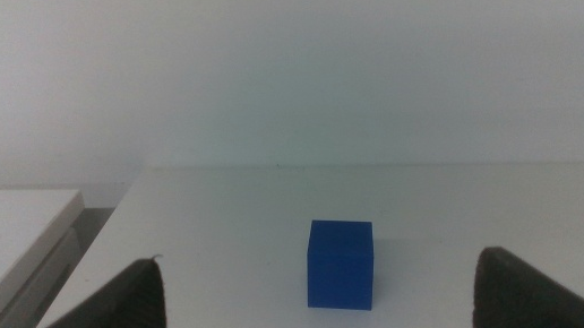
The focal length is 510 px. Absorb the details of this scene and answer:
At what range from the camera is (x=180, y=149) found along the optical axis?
2.112 feet

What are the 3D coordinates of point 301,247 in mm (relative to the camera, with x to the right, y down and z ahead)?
(9, 79, 487)

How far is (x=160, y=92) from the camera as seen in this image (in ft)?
2.011

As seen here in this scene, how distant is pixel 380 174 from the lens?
622 mm

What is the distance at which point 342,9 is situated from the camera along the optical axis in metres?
0.567

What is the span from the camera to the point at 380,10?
56.6 centimetres

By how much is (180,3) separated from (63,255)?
11.79 inches

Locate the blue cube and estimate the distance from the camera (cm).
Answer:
[341, 264], 38.4 cm

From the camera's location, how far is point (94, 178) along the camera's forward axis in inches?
26.14

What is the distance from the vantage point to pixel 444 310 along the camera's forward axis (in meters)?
0.403

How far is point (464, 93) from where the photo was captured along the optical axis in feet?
1.977

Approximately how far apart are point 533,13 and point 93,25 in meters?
0.490

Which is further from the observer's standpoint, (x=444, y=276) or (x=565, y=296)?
(x=444, y=276)

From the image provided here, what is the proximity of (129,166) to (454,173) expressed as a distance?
405mm

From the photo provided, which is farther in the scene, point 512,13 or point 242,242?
point 512,13

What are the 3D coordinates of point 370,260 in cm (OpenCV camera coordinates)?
(5.8, 7.2, 37.9)

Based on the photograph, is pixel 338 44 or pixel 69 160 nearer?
pixel 338 44

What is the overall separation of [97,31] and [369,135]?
13.28 inches
